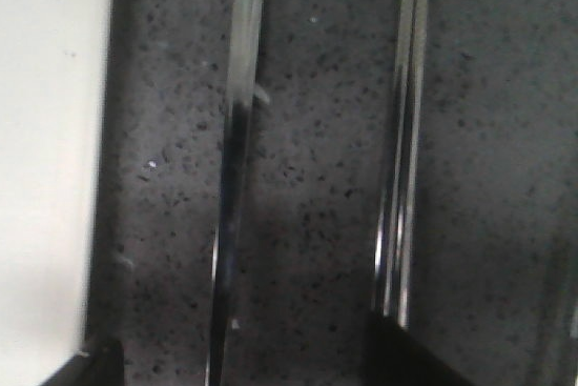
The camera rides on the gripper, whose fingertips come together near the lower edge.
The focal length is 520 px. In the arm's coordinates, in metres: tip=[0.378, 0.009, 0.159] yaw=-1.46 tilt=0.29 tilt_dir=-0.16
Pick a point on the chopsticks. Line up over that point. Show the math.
Chopsticks: pixel (400, 177)
Spot straight below the gripper: (239, 321)
Error right in the picture ~ 0.049 m
Error up in the picture ~ 0.043 m
Picture right, in the arm's axes = (cos(yaw), sin(yaw)) = (cos(-1.46), sin(-1.46)) = (0.111, -0.994)
Picture up, in the arm's axes = (-sin(yaw), cos(yaw)) = (0.994, 0.111)
Move = error right * picture right + error up * picture up = 0.049 * (0.111, -0.994) + 0.043 * (0.994, 0.111) = (0.048, -0.044) m
Target = tip + move = (0.378, 0.009) + (0.048, -0.044) = (0.426, -0.035) m
Length of the move = sqrt(0.048**2 + (-0.044)**2) = 0.065 m
Lined up before the move (within 0.02 m)? 0.065 >= 0.02, so no
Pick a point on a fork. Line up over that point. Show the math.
Fork: pixel (226, 251)
Spot straight below the gripper: (239, 321)
Error right in the picture ~ -0.004 m
Error up in the picture ~ 0.022 m
Picture right, in the arm's axes = (cos(yaw), sin(yaw)) = (cos(-1.46), sin(-1.46)) = (0.111, -0.994)
Picture up, in the arm's axes = (-sin(yaw), cos(yaw)) = (0.994, 0.111)
Move = error right * picture right + error up * picture up = -0.004 * (0.111, -0.994) + 0.022 * (0.994, 0.111) = (0.021, 0.006) m
Target = tip + move = (0.378, 0.009) + (0.021, 0.006) = (0.399, 0.015) m
Length of the move = sqrt(0.021**2 + 0.006**2) = 0.022 m
Lined up before the move (within 0.02 m)? 0.022 >= 0.02, so no
